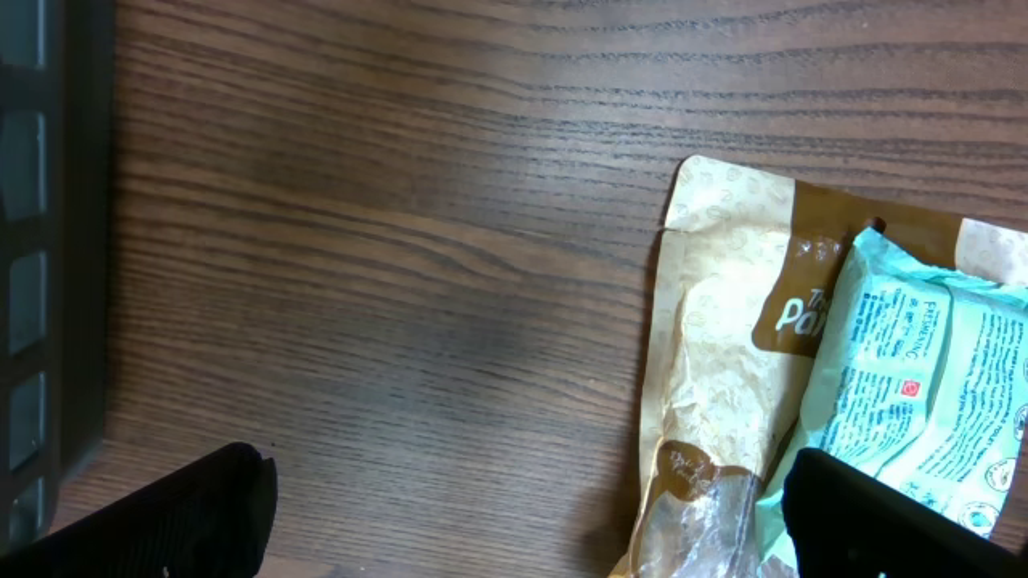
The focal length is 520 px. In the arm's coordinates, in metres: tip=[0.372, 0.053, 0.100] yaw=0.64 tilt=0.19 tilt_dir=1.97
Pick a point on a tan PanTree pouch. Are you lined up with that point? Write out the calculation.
Tan PanTree pouch: pixel (762, 230)
Going straight down, the gripper lands at: (500, 303)
Error right in the picture ≈ 0.095 m
Error up in the picture ≈ 0.029 m
Picture right, in the arm's axes = (cos(yaw), sin(yaw)) = (cos(0.64), sin(0.64)) = (0.802, 0.597)
Picture up, in the arm's axes = (-sin(yaw), cos(yaw)) = (-0.597, 0.802)
Move = error right * picture right + error up * picture up = 0.095 * (0.802, 0.597) + 0.029 * (-0.597, 0.802) = (0.059, 0.080) m
New position = tip + move = (0.372, 0.053) + (0.059, 0.080) = (0.431, 0.133) m
Distance to move = sqrt(0.059^2 + 0.080^2) = 0.099 m
Lined up (within 0.02 m)? 0.099 >= 0.02, so no
